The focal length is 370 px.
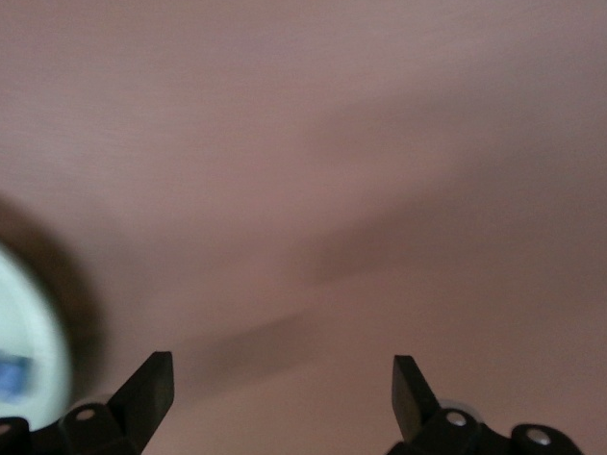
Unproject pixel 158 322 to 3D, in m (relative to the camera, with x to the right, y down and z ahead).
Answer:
(-0.097, 0.064, 0.248)

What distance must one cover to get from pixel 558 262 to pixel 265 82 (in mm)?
228

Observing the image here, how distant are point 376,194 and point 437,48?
0.296 feet

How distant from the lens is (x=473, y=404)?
280mm

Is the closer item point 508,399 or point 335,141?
point 335,141

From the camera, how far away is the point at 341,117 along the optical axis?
0.722 feet

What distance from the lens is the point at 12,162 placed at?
0.217 meters

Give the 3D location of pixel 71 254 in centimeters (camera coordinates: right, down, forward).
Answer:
(-14.5, 1.7, 23.3)

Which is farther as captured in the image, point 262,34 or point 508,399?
point 508,399

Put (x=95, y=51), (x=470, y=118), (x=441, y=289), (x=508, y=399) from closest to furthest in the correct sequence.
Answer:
(x=95, y=51) < (x=470, y=118) < (x=441, y=289) < (x=508, y=399)

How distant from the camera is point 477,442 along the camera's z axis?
9.7 cm

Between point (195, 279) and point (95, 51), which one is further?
point (195, 279)

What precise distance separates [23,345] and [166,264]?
11.0cm

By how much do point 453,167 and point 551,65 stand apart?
8.0 cm

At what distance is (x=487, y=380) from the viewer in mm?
275

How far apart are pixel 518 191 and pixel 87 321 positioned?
29.5 cm

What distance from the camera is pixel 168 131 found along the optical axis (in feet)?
0.713

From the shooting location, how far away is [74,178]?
0.727ft

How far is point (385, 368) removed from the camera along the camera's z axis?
10.51 inches

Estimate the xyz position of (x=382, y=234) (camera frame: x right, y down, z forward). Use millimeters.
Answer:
(51, 4, 240)

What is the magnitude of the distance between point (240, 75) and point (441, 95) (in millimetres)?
117

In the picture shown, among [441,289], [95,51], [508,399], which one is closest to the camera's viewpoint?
[95,51]

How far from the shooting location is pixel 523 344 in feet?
0.881
